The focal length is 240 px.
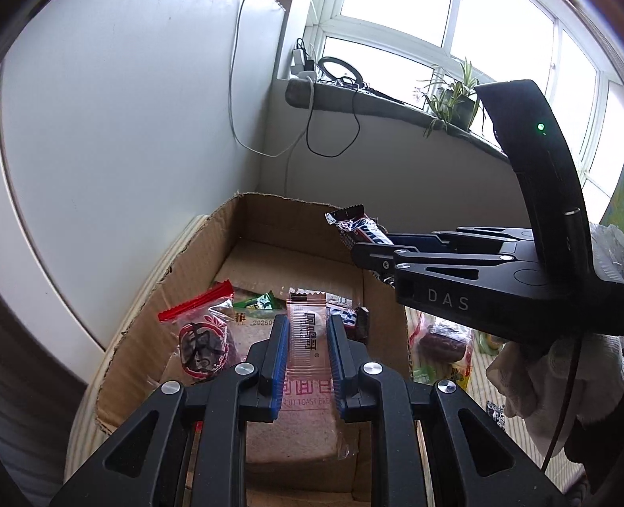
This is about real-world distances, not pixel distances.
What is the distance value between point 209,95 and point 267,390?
0.344m

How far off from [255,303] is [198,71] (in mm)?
277

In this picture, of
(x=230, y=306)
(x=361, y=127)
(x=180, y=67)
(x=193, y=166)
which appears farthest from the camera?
(x=361, y=127)

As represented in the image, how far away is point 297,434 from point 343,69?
1.306m

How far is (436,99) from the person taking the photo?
1.562 feet

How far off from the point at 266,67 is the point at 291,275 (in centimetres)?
49.0

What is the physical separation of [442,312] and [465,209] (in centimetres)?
74.5

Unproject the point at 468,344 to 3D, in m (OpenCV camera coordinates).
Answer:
(0.155, 0.088, 0.193)

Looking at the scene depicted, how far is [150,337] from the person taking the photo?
131 mm

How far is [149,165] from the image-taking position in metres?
0.190

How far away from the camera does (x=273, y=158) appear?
24.78 inches

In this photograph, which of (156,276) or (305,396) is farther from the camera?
(156,276)

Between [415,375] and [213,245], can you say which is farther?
[213,245]

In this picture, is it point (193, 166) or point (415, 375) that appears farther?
point (193, 166)

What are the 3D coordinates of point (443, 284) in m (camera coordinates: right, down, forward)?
(0.048, 0.011, 0.080)

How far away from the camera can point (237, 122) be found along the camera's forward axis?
1.272 ft

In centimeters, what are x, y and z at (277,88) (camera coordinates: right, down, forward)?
(-8.7, -42.4, 51.9)

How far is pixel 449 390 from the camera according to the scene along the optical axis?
0.197 ft

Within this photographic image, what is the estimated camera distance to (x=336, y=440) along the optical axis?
10.7 centimetres

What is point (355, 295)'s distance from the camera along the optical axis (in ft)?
0.819

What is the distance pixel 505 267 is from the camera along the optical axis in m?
0.075

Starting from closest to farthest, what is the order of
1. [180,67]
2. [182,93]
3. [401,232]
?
[180,67], [182,93], [401,232]

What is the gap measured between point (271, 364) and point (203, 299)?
0.089m
